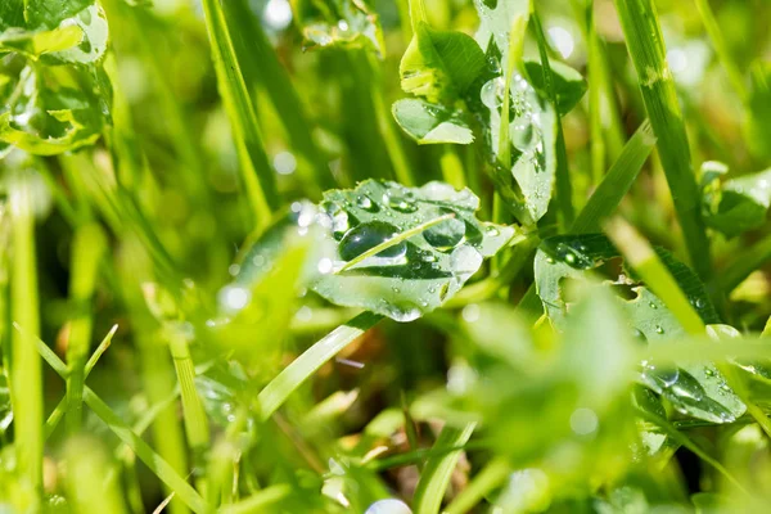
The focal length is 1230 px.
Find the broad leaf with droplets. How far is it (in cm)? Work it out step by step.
Location: (643, 319)
Endpoints: (548, 239), (743, 411)
Span in the image = √((743 − 548)² + (411 − 239)²) = 260 px
Real span ≈ 2.0 cm
Depth = focal length × real span ÷ span in the image = 1230 × 2.0 ÷ 260 = 9.5 cm
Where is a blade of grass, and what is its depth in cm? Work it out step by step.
Location: (26, 343)
Endpoints: (21, 174), (31, 510)
Span in the image = √((31 − 21)² + (510 − 174)²) = 336 px
Real span ≈ 2.4 cm
Depth = focal length × real span ÷ span in the image = 1230 × 2.4 ÷ 336 = 8.8 cm
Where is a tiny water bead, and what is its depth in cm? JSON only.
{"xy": [370, 240], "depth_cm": 9.7}
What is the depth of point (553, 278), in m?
0.094
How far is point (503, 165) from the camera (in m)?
0.098
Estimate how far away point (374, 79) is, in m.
0.113
